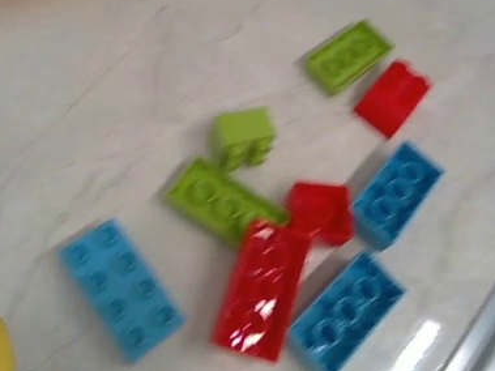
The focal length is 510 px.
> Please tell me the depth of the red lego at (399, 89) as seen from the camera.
34.0 centimetres
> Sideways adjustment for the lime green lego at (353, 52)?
6.3 centimetres to the right
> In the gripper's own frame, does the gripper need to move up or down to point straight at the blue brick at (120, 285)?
Down
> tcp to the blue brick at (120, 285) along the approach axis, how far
12.3 centimetres
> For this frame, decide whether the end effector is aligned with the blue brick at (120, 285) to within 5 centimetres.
No
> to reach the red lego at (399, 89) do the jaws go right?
Yes
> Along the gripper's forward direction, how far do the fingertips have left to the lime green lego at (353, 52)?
28.5 centimetres
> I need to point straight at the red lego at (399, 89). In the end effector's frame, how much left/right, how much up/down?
9.0 centimetres to the right, then 4.1 centimetres down
